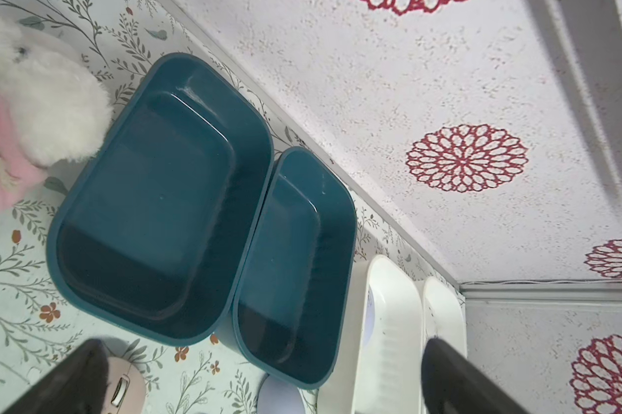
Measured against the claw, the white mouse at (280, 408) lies right.
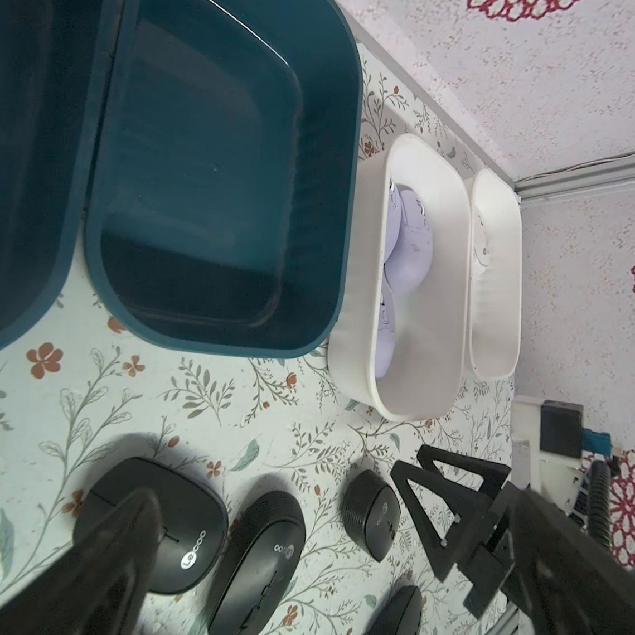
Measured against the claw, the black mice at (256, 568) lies left.
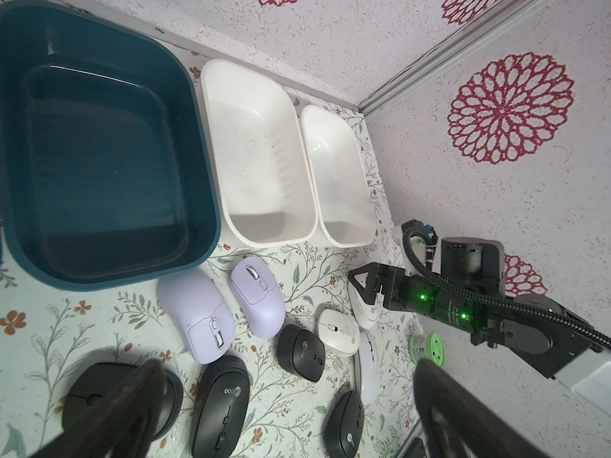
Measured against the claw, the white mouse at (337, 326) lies right.
